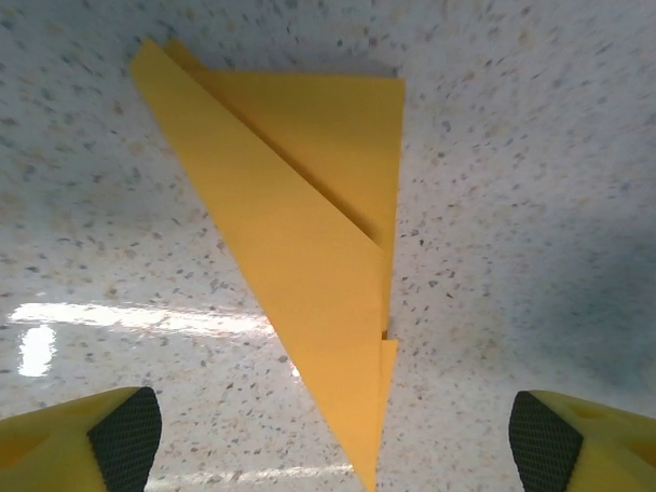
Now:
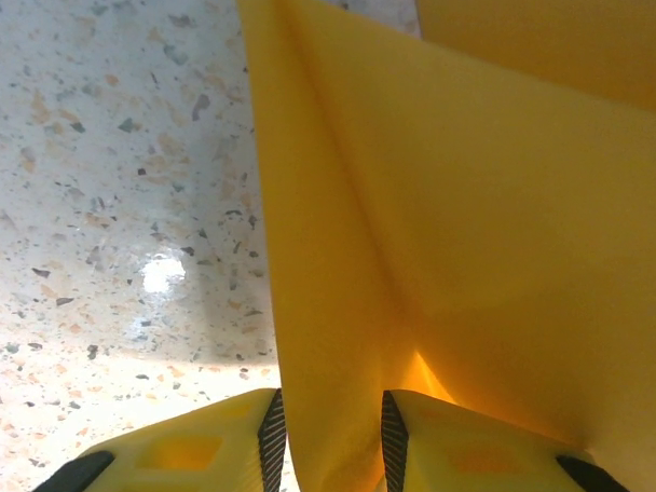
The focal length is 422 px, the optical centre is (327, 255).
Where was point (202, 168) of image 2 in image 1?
[35, 212]
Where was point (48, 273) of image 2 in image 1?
out of view
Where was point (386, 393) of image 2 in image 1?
on the gripper
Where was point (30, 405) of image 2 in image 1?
out of view
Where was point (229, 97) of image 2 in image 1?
[49, 166]
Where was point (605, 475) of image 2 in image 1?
on the gripper
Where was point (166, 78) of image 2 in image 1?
[1, 156]
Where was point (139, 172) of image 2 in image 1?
out of view
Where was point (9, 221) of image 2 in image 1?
out of view
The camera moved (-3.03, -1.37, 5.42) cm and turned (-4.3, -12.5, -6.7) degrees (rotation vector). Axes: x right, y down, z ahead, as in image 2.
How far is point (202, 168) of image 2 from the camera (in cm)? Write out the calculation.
Same point in image 1: (35, 212)
Lens distortion: small
Without the rotation = (35, 212) rotated by (4.3, 12.5, 6.7) degrees = (160, 161)
Shift in x = 160 − 202 = -42 px
Pixels from centre = 160 − 327 = -167 px
Depth = (focal length × move right − pixels from centre × move ahead) / shift = (422 × (-3.03) − (-167) × 5.42) / (-42) = (-1278.66 − (-905.14)) / (-42) = -373.52 / (-42) = 8.9 cm
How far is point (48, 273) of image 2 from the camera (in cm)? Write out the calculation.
Same point in image 1: out of view, so can't triangulate
Depth by eye ≈ 8.8 cm
